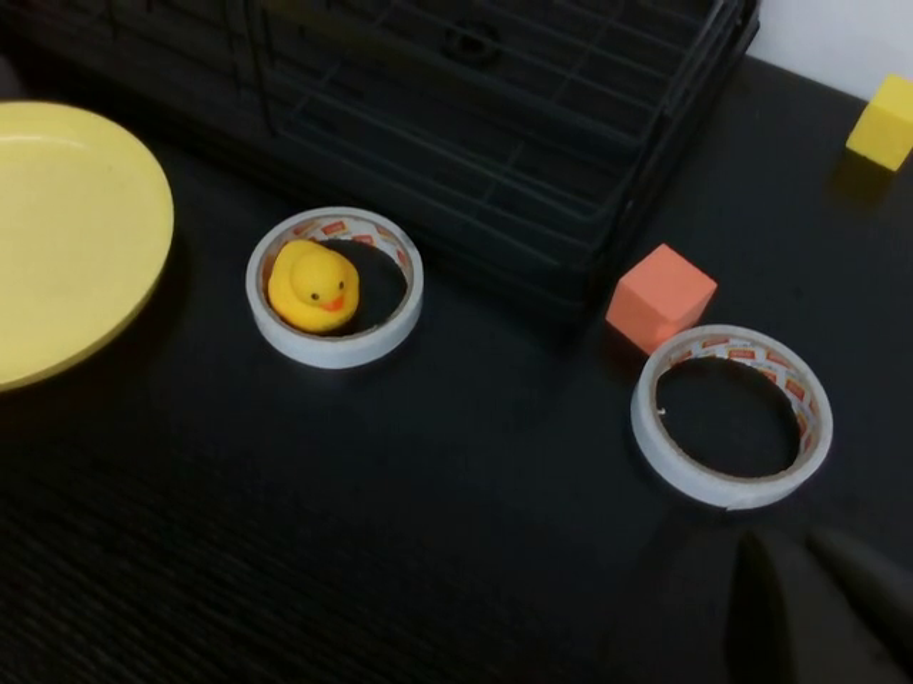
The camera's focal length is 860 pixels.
The nearer to the camera, of the tape roll near <739, 345> and the yellow cube near <882, 134>, is the tape roll.
